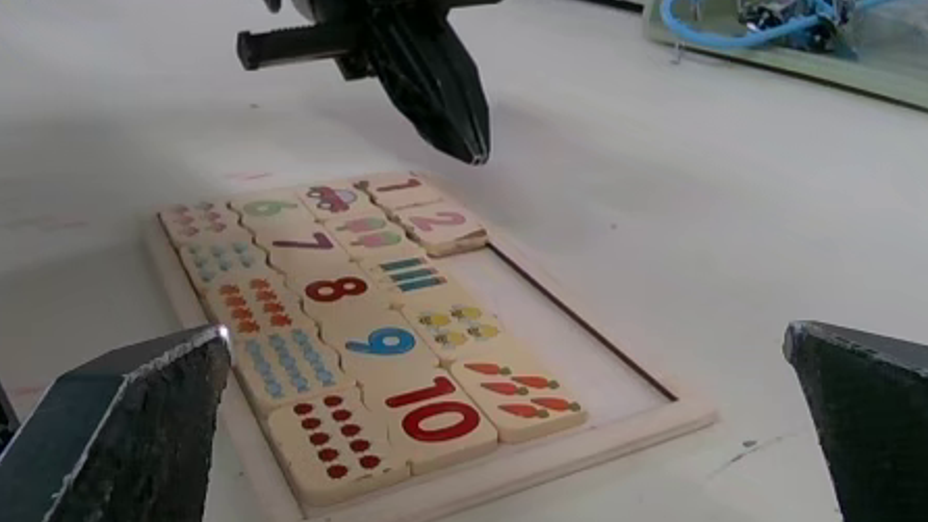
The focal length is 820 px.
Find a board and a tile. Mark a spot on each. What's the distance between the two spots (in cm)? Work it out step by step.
Board: at (487, 385), depth ~ 23.4 cm
Tile: at (336, 454), depth ~ 20.6 cm
Difference across the image ~ 4.3 cm
Depth difference = 23.4 - 20.6 = 2.8 cm
Straight-line distance = sqrt(difference across the image**2 + depth difference**2) = sqrt(4.3**2 + 2.8**2) = 5.1 cm
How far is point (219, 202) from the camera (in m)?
0.338
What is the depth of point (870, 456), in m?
0.084
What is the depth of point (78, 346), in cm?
25.1
